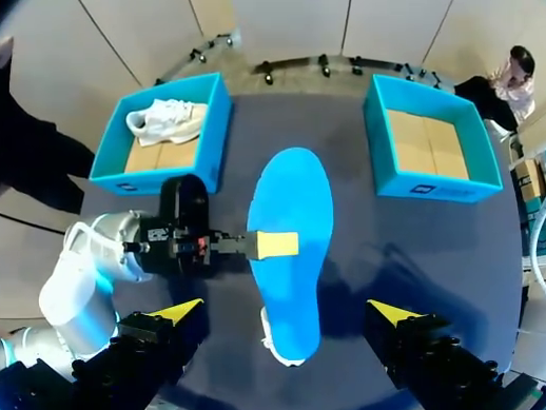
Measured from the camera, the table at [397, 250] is 478 millimetres away.
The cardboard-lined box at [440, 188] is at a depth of 420 millimetres.
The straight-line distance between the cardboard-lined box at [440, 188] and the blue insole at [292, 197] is 425 millimetres.
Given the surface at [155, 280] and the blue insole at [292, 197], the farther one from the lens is the surface at [155, 280].
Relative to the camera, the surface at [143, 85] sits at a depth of 1647 millimetres.
